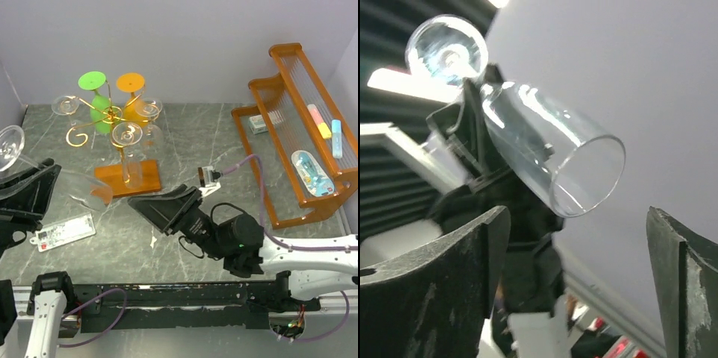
### depth from camera for point (x=554, y=119)
I need it in centimetres. Number only.
19.7

### Depth of point (x=430, y=192) from the viewer (centimetres)? Number only.
383.3

### Please tell me the depth of point (x=409, y=243) as seen from the camera. I need it in centimetres. Number only.
351.0

### Which is farther from the spot the photo was taken from, point (x=457, y=246) or point (x=669, y=136)?
point (x=669, y=136)

### Now find how far point (x=457, y=246) is from point (x=409, y=243). I need it in centimetres. Number only.
369.0

### Depth reading at point (x=668, y=162) (centimetres)? Number only.
60.0

### Please tell me the depth of point (x=583, y=282) as seen from the camera. I need it in centimetres. Number only.
70.1

